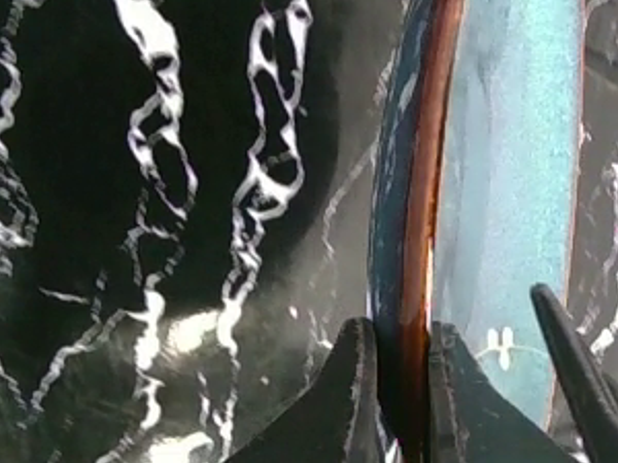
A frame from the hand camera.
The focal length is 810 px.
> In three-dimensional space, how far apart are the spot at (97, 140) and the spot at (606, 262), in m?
0.331 m
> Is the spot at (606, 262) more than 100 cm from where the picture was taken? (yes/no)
no
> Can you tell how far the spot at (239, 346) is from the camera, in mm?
329 mm
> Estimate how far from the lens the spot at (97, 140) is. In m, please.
0.278 m
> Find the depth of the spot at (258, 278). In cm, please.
32.8 cm
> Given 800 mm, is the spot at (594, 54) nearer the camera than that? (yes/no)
yes
